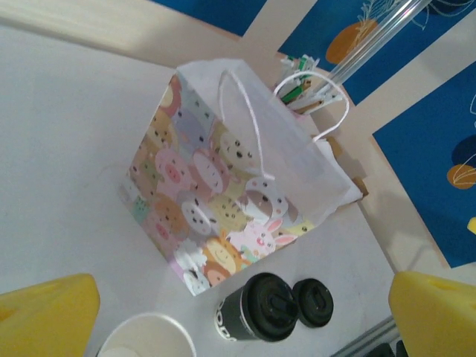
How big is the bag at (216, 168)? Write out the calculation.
Physical size ~ 20.4 cm
Opposite edges: (163, 98), (278, 248)
Size in pixels = sqrt((278 - 163)**2 + (248 - 98)**2) = 189 px
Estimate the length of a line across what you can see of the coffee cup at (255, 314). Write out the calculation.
Physical size ~ 7.9 cm
Opposite edges: (255, 339), (257, 275)
Size in pixels = sqrt((257 - 255)**2 + (339 - 275)**2) = 64 px
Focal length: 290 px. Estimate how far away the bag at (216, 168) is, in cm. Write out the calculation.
Depth = focal length * physical size / size in pixels = 290 * 20.4 / 189 = 31.3 cm
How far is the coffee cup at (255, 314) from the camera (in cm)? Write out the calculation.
Depth = focal length * physical size / size in pixels = 290 * 7.9 / 64 = 35.8 cm
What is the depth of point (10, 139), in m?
0.423
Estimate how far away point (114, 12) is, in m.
0.584
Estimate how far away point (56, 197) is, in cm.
41.8
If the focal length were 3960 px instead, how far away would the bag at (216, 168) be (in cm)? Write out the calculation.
Depth = focal length * physical size / size in pixels = 3960 * 20.4 / 189 = 427.4 cm
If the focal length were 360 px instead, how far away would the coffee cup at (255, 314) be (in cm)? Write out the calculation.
Depth = focal length * physical size / size in pixels = 360 * 7.9 / 64 = 44.4 cm
